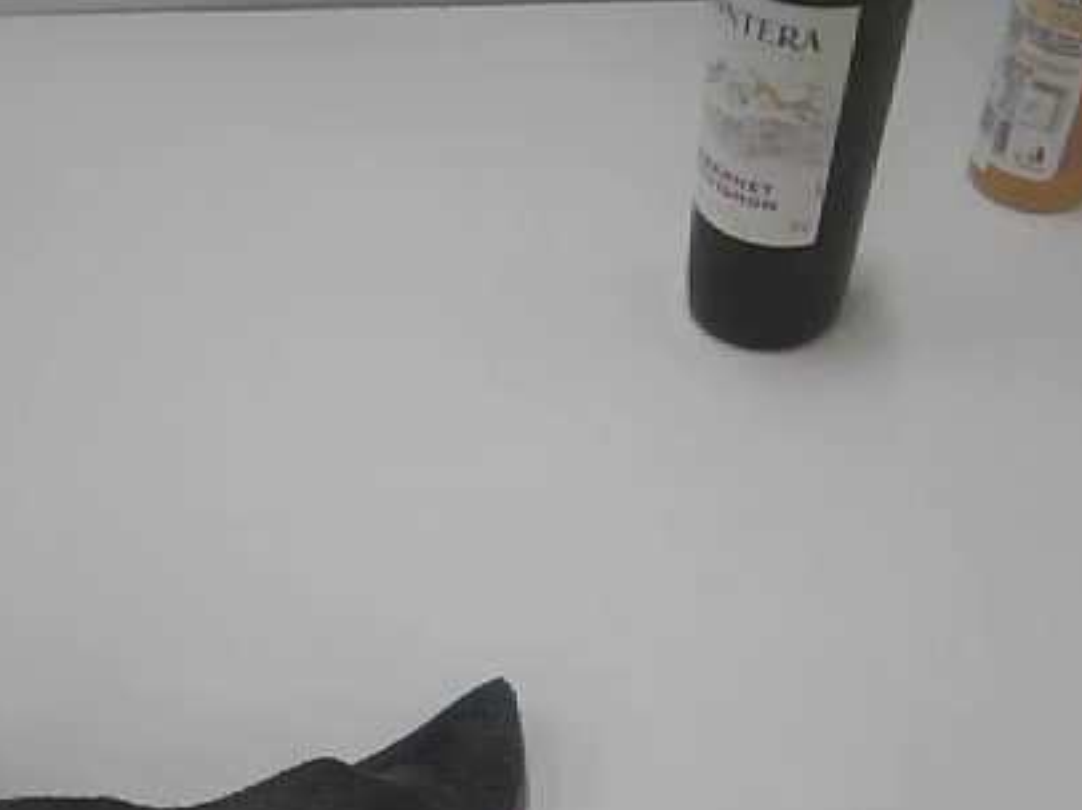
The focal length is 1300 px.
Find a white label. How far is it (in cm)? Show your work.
Position in the image: (776, 75)
Edges: (704, 116), (834, 128)
Apparent span = sqrt((834 - 704)^2 + (128 - 116)^2) = 131 px
Actual span ≈ 4.0 cm
Distance from the camera = focal length * actual span / apparent span = 1300 * 4.0 / 131 = 39.7 cm
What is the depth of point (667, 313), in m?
0.481
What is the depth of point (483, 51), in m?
0.601
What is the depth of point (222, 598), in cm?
39.9
